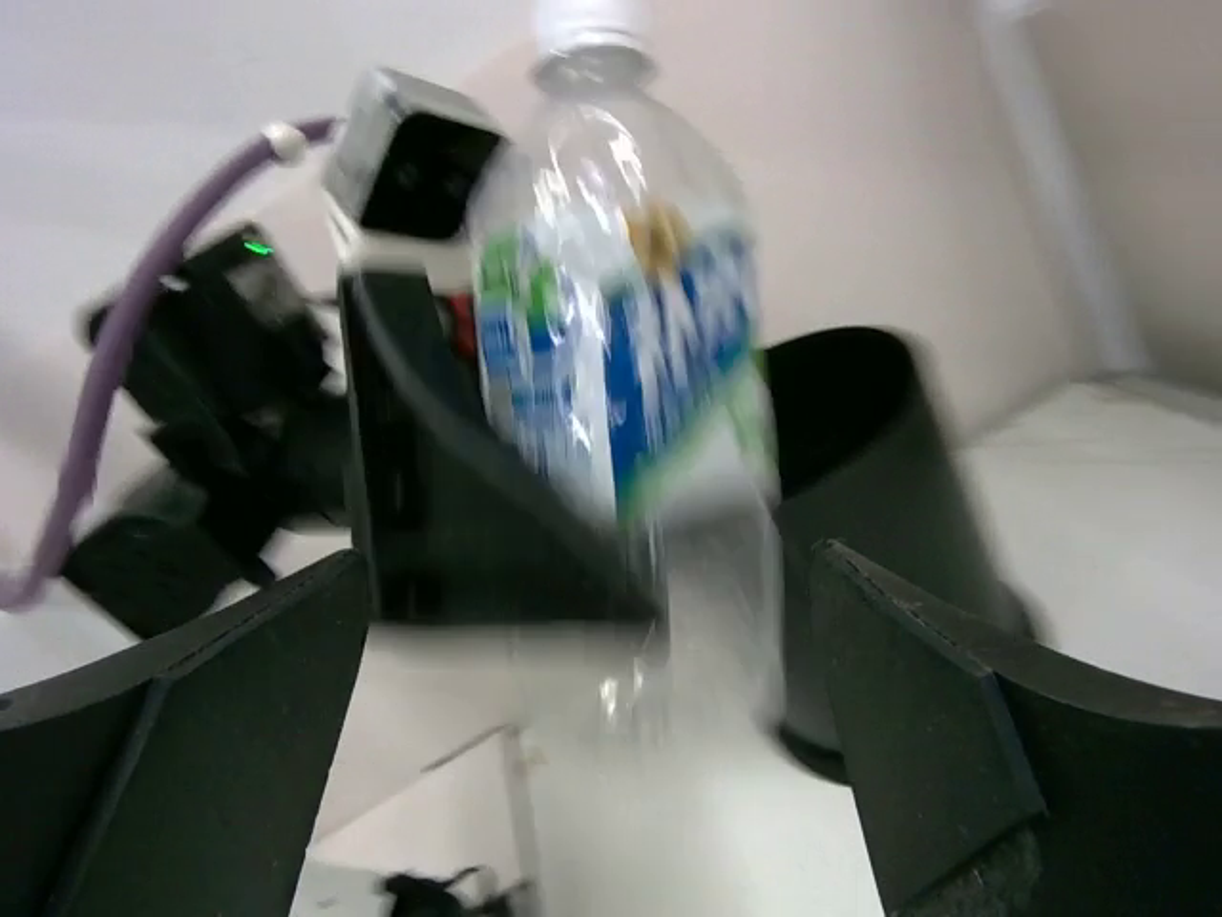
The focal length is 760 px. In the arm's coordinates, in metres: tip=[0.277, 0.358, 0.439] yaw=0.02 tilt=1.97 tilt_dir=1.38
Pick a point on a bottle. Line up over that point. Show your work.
Bottle: pixel (613, 243)
Going straight down, the gripper lands: below the image
Gap right in the image ~ 0.028 m
Gap up in the image ~ 0.056 m
Image right, in the arm's axes = (cos(yaw), sin(yaw)) = (cos(0.02), sin(0.02)) = (1.000, 0.020)
Image up, in the arm's axes = (-sin(yaw), cos(yaw)) = (-0.020, 1.000)
Move = gap right * image right + gap up * image up = 0.028 * (1.000, 0.020) + 0.056 * (-0.020, 1.000) = (0.027, 0.057) m
Target = tip + move = (0.277, 0.358) + (0.027, 0.057) = (0.304, 0.415) m
Distance to move = sqrt(0.027**2 + 0.057**2) = 0.063 m
Lined up already (within 0.02 m)? 0.063 >= 0.02, so no
